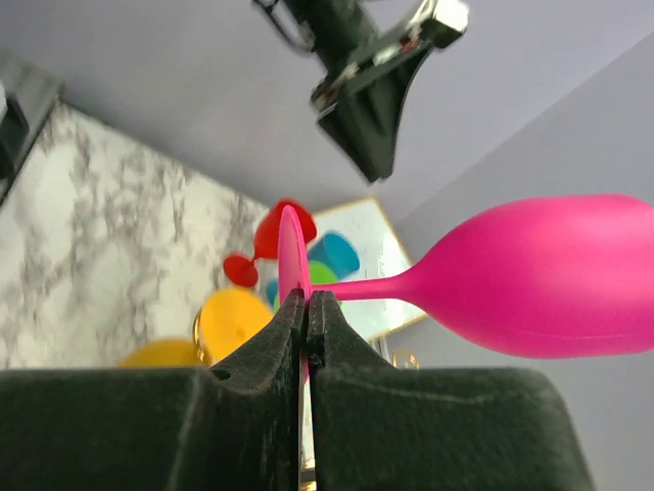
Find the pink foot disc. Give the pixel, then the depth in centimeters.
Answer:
(292, 250), 16.3 centimeters

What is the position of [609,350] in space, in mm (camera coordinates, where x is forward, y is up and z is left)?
(173, -45, -122)

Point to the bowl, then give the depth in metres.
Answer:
(542, 275), 0.164 metres

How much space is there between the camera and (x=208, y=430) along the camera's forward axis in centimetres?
3.3

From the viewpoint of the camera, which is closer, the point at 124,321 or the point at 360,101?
the point at 360,101

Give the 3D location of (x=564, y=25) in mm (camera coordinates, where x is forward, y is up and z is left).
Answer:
(683, 382, -405)

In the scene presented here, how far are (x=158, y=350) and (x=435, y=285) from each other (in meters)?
0.263

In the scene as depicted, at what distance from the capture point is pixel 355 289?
0.577ft

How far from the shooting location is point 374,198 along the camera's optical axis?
95.2cm

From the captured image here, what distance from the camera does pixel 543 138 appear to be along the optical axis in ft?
2.655

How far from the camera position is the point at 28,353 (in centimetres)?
43.9

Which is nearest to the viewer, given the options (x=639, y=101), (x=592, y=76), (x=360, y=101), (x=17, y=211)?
(x=360, y=101)

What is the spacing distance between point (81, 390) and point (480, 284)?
0.529ft

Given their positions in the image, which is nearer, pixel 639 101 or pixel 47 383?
pixel 47 383

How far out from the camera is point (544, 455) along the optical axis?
0.030 m

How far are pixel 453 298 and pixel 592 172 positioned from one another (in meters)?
0.700

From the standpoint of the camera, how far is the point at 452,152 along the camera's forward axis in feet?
2.883

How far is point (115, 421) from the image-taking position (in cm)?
3.2

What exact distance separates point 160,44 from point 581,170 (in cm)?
75.8
